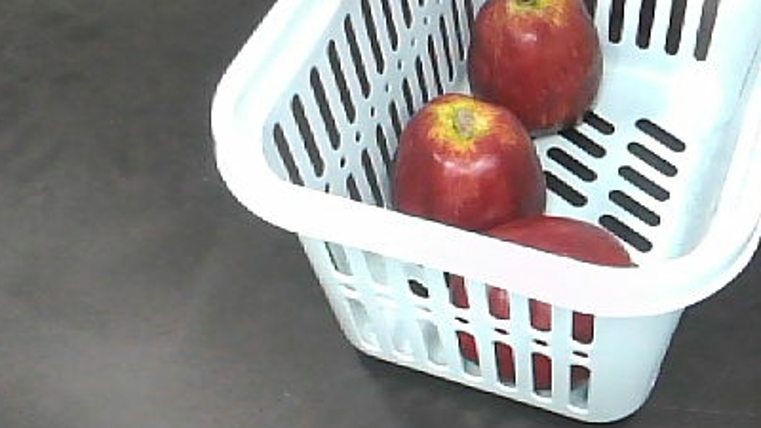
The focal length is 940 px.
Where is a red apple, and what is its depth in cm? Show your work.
Pixel: (533, 52)
Edge pixels: (478, 9), (598, 87)
Size in the image = sqrt((598 - 478)**2 + (87 - 9)**2) = 143 px
Actual size ~ 7.4 cm
Distance = focal length * actual size / size in the image = 940 * 7.4 / 143 = 48.6 cm
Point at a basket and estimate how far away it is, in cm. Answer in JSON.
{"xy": [672, 156], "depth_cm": 51.6}
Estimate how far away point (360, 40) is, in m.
0.41
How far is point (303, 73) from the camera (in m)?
0.37
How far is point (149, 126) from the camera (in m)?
0.55
